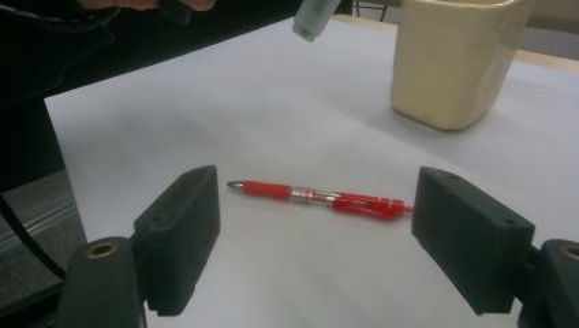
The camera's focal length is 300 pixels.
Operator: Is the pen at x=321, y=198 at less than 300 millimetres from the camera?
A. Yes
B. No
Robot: A
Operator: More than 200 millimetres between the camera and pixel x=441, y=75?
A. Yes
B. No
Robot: A
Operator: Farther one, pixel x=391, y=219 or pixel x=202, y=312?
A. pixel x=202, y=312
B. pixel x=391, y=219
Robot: B
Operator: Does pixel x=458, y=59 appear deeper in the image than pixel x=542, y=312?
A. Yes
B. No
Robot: A
